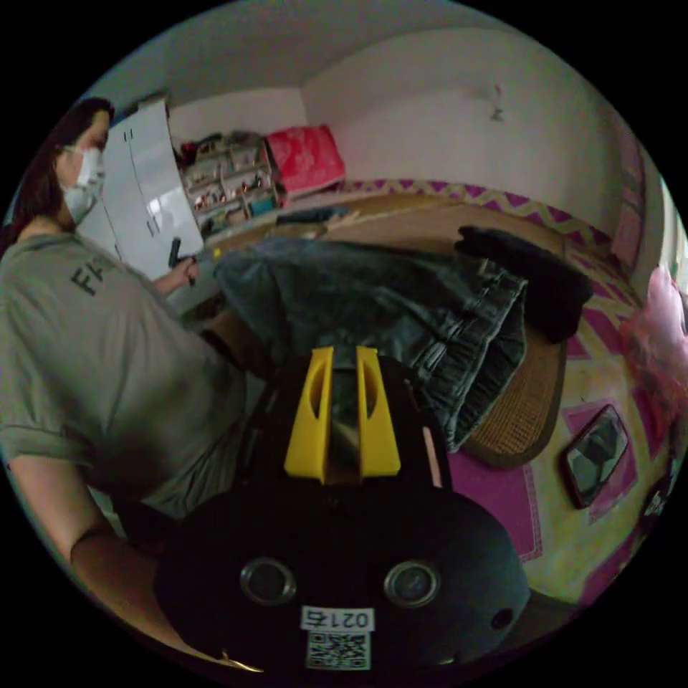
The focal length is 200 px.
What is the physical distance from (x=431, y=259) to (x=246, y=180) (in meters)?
4.053

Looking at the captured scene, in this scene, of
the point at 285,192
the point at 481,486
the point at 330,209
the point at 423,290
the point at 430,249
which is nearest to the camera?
the point at 481,486

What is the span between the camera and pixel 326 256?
0.738 m

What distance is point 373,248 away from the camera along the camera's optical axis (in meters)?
0.734

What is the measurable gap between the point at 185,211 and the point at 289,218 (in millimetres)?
2509

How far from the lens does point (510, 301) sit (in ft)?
1.174

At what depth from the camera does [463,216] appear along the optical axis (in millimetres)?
1166

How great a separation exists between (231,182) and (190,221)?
3.929ft

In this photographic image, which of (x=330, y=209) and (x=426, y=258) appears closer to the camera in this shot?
(x=426, y=258)

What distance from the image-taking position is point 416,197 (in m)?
1.887

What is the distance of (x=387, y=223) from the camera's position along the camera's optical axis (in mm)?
1045

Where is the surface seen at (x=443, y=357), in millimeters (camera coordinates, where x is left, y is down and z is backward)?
(-170, 13, -316)

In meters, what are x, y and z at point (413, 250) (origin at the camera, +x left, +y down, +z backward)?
(-0.249, -0.343, -0.629)

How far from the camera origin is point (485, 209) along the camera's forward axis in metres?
1.457

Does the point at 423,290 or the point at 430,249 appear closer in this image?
the point at 423,290

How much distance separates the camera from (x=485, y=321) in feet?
1.130

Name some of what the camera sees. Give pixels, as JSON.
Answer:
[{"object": "jeans", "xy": [373, 315]}]

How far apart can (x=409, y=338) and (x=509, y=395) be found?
21.6cm
